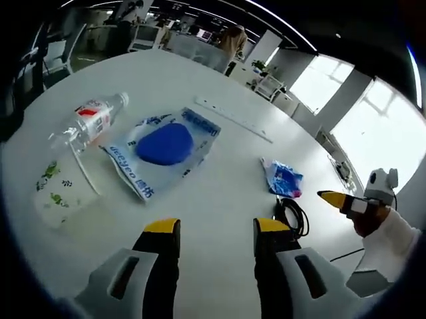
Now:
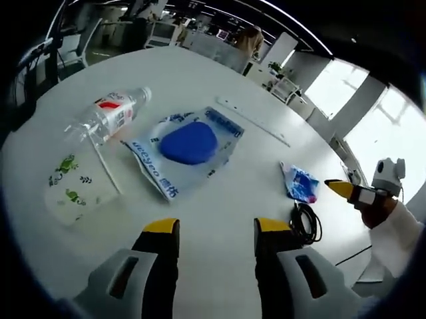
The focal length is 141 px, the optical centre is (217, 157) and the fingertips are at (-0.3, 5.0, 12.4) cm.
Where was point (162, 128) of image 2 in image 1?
[139, 131]
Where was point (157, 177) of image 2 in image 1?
[133, 179]
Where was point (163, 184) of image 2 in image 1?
[139, 185]
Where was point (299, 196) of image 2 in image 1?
[283, 191]
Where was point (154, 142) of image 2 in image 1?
[131, 145]
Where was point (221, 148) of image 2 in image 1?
[198, 148]
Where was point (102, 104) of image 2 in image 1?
[82, 112]
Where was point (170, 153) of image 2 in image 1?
[146, 155]
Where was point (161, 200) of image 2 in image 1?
[138, 200]
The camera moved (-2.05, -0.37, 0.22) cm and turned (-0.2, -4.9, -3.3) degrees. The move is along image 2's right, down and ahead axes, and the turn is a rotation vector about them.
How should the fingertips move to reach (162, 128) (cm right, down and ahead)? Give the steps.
In image 1: (139, 131)
Lens distortion: too large to triangulate
Depth: about 22.3 cm
Right of the camera: about -9.2 cm
Down from the camera: about -4.9 cm
From the fingertips = (right, down, depth) - fingertips = (-9.2, -4.9, 22.3) - (-0.3, 5.0, 12.4) = (-8.9, -9.9, 9.9) cm
Between the fingers? no
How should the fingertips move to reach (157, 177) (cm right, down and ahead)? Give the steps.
In image 1: (133, 179)
Lens distortion: too large to triangulate
Depth: about 15.9 cm
Right of the camera: about -7.2 cm
Down from the camera: about 2.4 cm
From the fingertips = (right, down, depth) - fingertips = (-7.2, 2.4, 15.9) - (-0.3, 5.0, 12.4) = (-6.9, -2.6, 3.5) cm
Between the fingers? no
